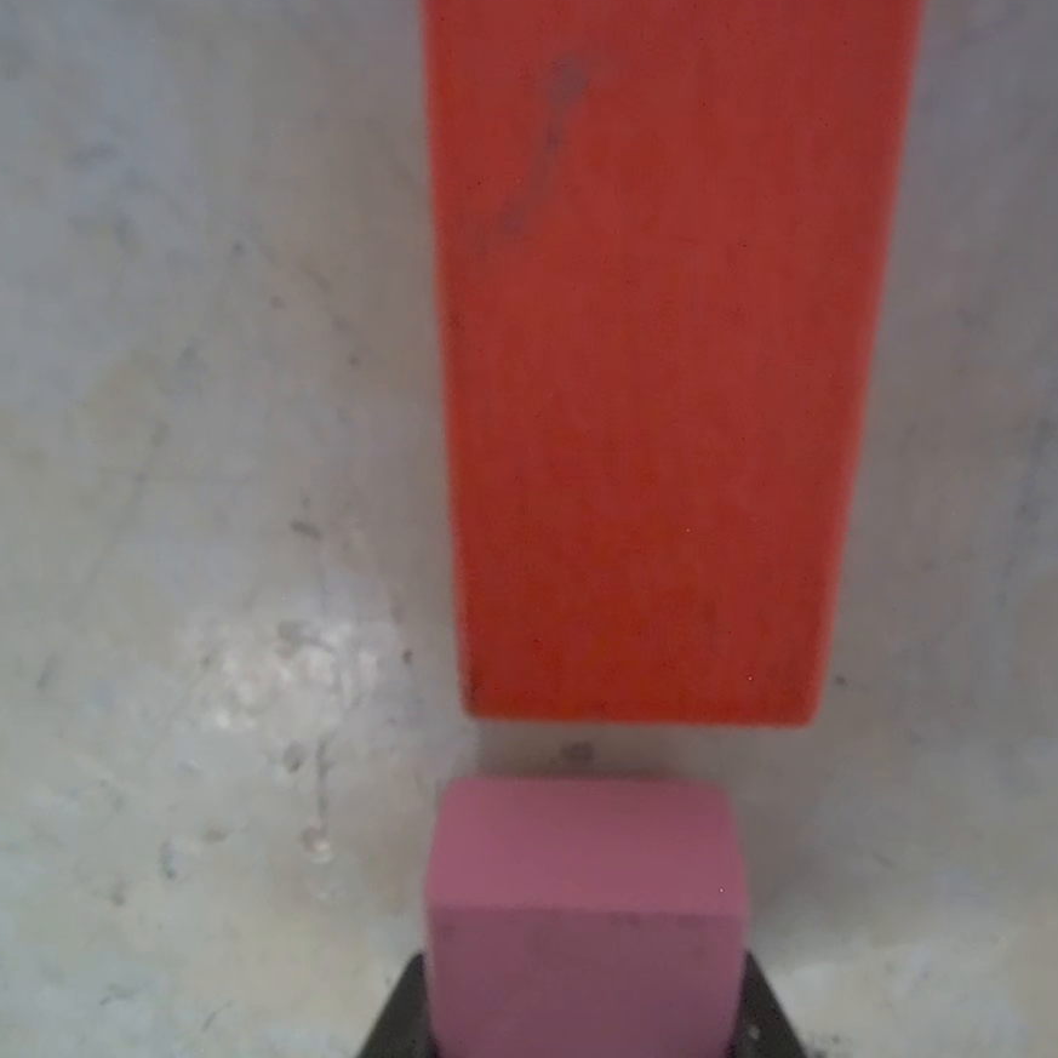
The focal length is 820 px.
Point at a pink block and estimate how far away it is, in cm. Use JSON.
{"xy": [589, 878], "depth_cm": 7.1}
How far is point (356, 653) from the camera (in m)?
0.08
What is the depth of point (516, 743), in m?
0.09
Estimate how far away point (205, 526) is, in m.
0.07
